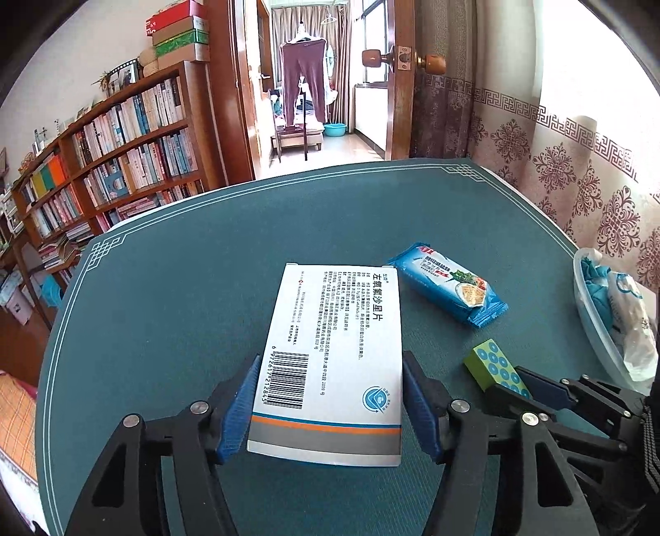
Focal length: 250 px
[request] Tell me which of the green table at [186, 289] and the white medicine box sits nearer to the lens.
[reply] the white medicine box
